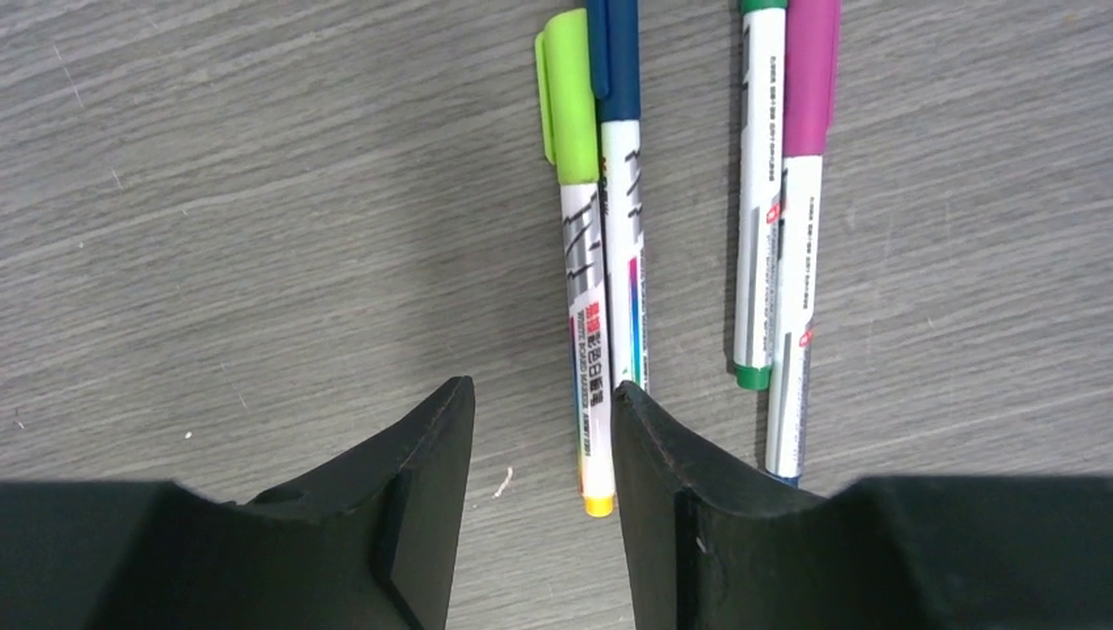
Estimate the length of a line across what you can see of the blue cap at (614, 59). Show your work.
Physical size ~ 1.2 cm
Edges: (590, 61), (638, 59)
Size in pixels = sqrt((638 - 590)**2 + (61 - 59)**2) = 48 px
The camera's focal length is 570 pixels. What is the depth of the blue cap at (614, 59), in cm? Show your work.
Distance = focal length * physical size / size in pixels = 570 * 1.2 / 48 = 14.2 cm
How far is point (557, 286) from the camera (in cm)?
16.4
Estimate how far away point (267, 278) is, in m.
0.165
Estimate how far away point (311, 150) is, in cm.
15.6
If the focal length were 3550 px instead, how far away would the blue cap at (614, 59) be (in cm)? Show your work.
Distance = focal length * physical size / size in pixels = 3550 * 1.2 / 48 = 88.8 cm
